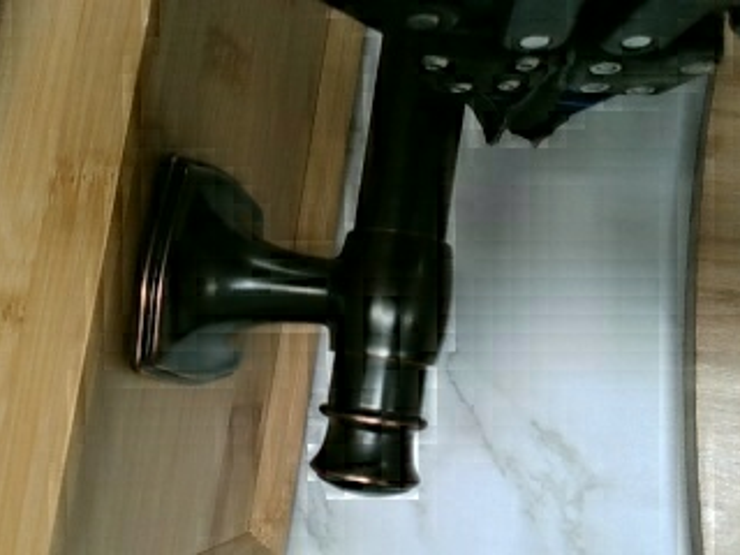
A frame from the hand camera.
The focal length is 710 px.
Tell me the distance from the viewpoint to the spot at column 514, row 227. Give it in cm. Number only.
21.3
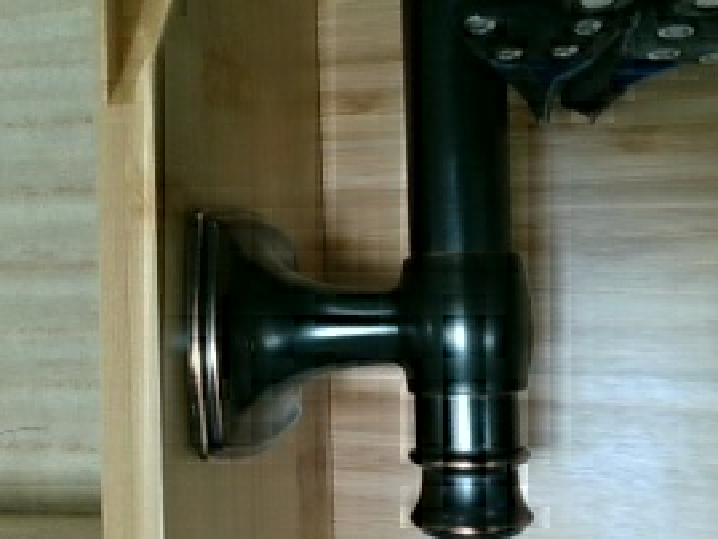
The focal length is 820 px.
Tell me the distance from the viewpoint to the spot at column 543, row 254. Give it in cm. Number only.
21.8
